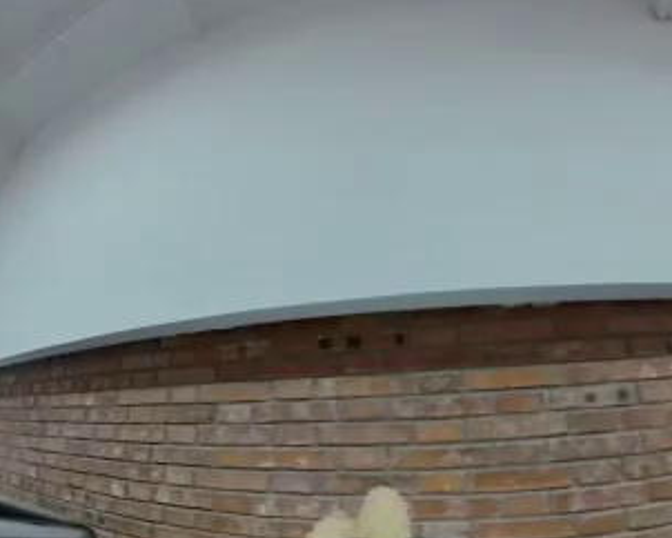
[INFO] distance from camera to the surface at (606, 367): 60.6cm.
[INFO] distance from camera to the surface at (568, 85): 87.7cm.
[INFO] distance from camera to the surface at (259, 339): 91.0cm.
[INFO] distance from camera to the surface at (414, 303): 72.6cm.
